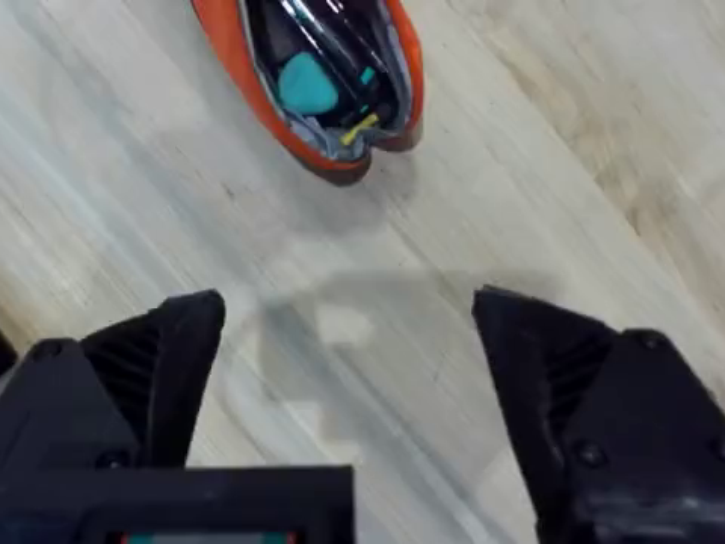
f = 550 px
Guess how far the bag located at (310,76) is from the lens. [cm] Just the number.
36.7

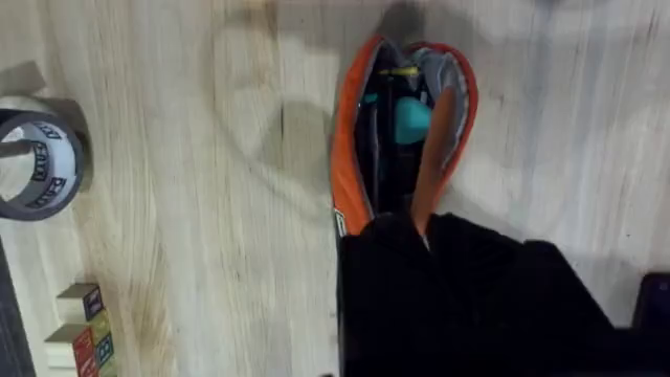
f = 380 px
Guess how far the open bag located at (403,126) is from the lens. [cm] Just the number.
34.1

